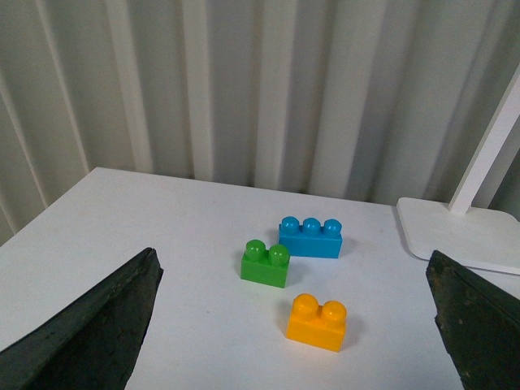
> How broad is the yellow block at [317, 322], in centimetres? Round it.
6 cm.
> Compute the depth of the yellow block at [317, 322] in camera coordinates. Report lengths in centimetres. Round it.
36 cm.
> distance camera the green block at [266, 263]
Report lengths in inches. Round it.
17 in.
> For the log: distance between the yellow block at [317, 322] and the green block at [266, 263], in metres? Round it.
0.11 m.
